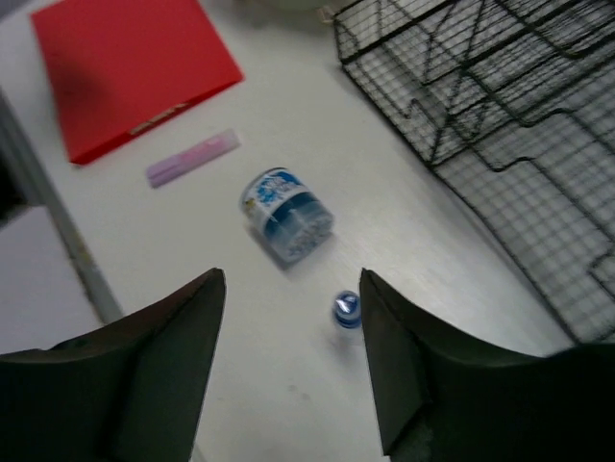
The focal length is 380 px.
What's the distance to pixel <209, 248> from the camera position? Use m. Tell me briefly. Seen from the camera, pixel <209, 248> lies at a depth of 0.413 m.
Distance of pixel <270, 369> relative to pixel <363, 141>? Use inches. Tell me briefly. Measured point to point, pixel <363, 141> and pixel <270, 369> are 10.4 in apart.
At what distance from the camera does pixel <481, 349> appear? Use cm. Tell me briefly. The depth of pixel <481, 349> is 7.3 cm.
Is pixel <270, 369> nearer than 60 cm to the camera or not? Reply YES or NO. YES.
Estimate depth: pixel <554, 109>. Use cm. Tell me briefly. Along the camera's viewing axis, pixel <554, 109> is 40.1 cm out.
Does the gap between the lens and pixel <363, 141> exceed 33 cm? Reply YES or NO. YES.
